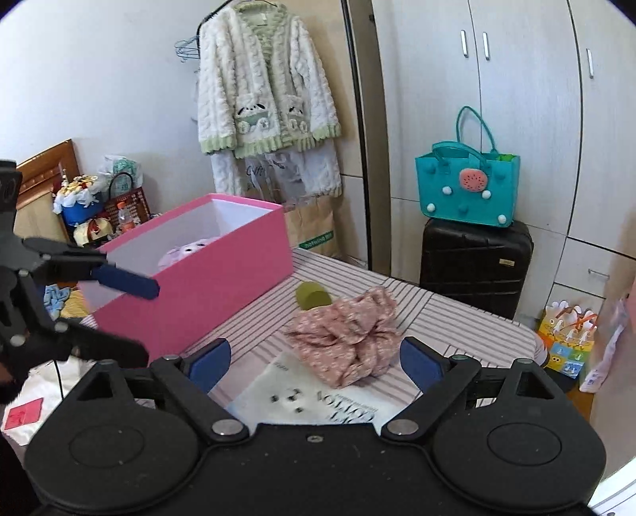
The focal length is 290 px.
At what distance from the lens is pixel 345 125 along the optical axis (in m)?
1.169

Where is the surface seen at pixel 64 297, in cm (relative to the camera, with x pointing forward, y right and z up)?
(86.7, -99.9, -8.4)

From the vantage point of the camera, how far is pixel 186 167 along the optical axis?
1.445m

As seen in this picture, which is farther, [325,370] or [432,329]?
[432,329]

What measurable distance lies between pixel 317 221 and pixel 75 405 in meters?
1.269

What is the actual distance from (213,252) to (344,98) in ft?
3.564

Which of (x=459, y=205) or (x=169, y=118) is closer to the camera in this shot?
(x=459, y=205)

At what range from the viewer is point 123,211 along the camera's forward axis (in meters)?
1.030

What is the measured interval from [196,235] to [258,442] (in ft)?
1.720

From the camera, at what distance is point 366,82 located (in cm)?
104.3

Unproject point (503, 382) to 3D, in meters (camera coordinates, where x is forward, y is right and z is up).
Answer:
(0.071, 0.056, -0.032)

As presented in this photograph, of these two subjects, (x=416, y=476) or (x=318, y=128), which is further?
(x=318, y=128)

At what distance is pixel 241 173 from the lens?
3.538ft

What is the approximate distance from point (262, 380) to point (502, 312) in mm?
831

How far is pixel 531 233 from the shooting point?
0.805 metres

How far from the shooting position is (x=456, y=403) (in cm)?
6.5

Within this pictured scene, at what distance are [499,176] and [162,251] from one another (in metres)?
0.822

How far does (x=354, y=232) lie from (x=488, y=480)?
1.457 m

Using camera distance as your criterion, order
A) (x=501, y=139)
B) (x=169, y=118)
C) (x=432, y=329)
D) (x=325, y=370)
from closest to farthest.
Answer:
(x=325, y=370)
(x=432, y=329)
(x=501, y=139)
(x=169, y=118)

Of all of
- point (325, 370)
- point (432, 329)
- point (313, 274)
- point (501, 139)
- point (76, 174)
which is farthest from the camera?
point (76, 174)

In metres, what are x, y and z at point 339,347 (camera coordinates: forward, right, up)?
(0.254, 0.022, -0.062)

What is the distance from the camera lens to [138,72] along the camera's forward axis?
1.024 meters

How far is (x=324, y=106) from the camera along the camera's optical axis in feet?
3.404
